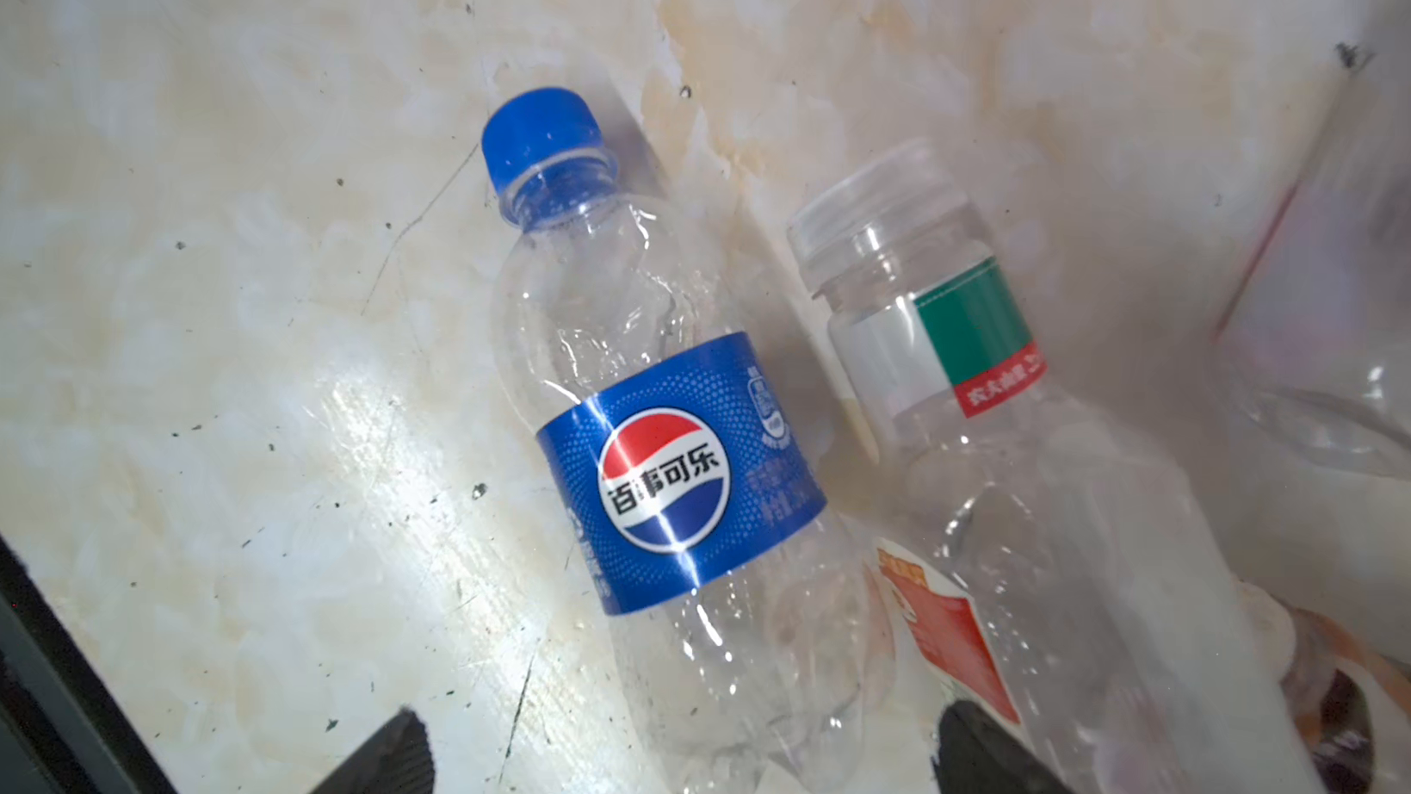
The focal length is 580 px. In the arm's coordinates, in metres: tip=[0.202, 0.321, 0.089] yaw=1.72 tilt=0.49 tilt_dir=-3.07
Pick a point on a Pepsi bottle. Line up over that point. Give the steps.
Pepsi bottle: at (677, 469)
Going straight down, the gripper lands at: (671, 681)
Gap right in the image ≈ 0.002 m
Gap up in the image ≈ 0.038 m
Image right, in the arm's axes = (cos(yaw), sin(yaw)) = (cos(1.72), sin(1.72)) = (-0.149, 0.989)
Image up, in the arm's axes = (-sin(yaw), cos(yaw)) = (-0.989, -0.149)
Move = gap right · image right + gap up · image up = 0.002 · (-0.149, 0.989) + 0.038 · (-0.989, -0.149) = (-0.038, -0.004) m
Target = tip + move = (0.202, 0.321) + (-0.038, -0.004) = (0.164, 0.317) m
Length of the move = √((-0.038)² + (-0.004)²) = 0.038 m
Lined up already (within 0.02 m)? 0.038 ≥ 0.02, so no
